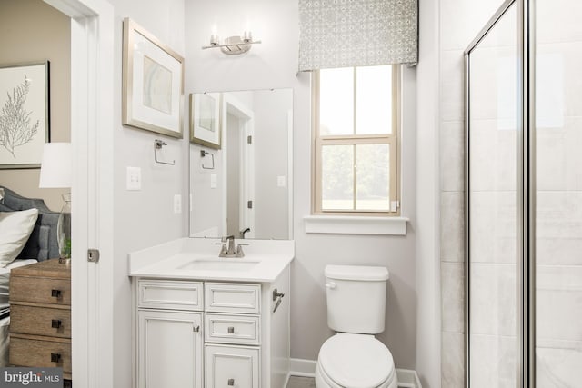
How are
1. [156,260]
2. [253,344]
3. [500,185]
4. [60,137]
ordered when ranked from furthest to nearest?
[60,137] → [156,260] → [253,344] → [500,185]

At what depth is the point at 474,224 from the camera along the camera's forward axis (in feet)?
4.96

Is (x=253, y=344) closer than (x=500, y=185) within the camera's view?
No

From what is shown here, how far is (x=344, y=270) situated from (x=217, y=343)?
2.72 ft

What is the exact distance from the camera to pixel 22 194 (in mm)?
2543

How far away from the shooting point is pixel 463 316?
5.21 ft

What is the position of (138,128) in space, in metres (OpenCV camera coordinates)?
(-0.80, -0.35, 1.75)

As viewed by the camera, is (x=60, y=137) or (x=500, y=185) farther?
(x=60, y=137)

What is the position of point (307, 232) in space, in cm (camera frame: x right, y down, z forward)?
(11, 25, 218)

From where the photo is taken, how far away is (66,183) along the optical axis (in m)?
1.77

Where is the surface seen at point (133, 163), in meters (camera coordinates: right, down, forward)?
(-0.82, -0.16, 1.72)

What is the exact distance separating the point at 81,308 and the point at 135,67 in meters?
1.20

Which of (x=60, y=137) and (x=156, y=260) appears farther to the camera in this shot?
(x=60, y=137)

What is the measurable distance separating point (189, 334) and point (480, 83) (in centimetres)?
178

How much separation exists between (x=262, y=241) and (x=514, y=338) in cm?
143

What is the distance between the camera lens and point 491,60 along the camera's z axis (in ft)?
4.45

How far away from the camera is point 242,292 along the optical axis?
1.59 m

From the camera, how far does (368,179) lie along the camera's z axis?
2.14 meters

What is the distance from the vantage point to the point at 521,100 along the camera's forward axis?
113cm

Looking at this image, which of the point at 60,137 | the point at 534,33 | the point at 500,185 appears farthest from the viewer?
the point at 60,137

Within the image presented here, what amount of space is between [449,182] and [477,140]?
9.1 inches

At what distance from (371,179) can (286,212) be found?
1.94ft

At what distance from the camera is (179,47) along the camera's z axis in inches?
87.4
